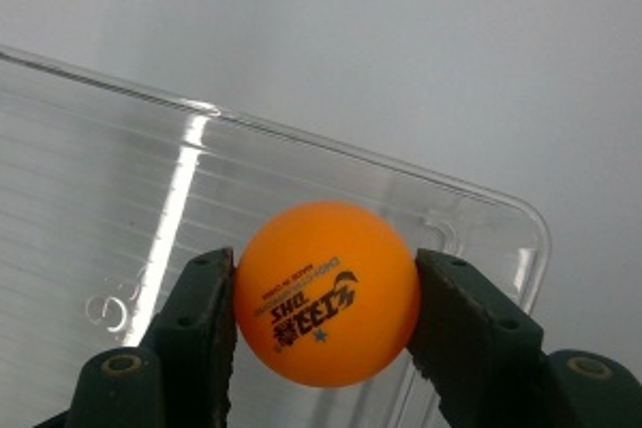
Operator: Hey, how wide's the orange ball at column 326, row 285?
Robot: 34 millimetres
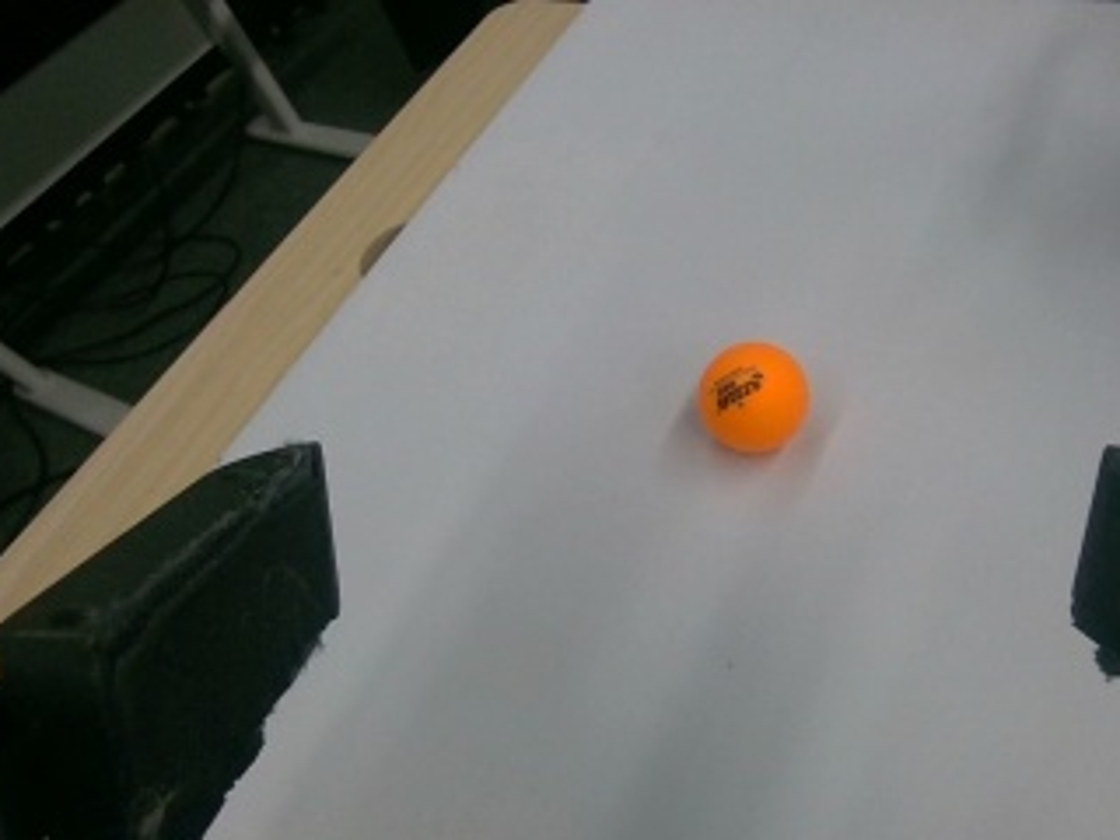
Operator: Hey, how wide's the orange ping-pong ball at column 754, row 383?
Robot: 38 millimetres
